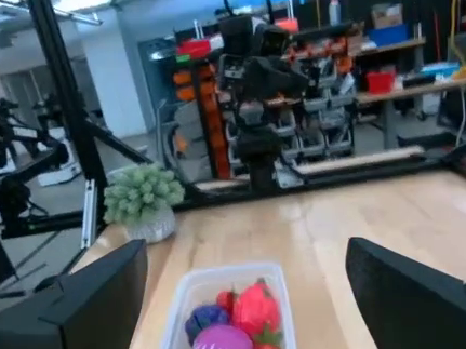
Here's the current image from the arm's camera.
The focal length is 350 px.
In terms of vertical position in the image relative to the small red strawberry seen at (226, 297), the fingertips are further up.
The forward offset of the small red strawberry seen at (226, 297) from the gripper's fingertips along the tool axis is 24.5 centimeters.
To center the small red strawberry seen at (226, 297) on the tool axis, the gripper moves 0.5 centimeters to the right and 20.4 centimeters down.
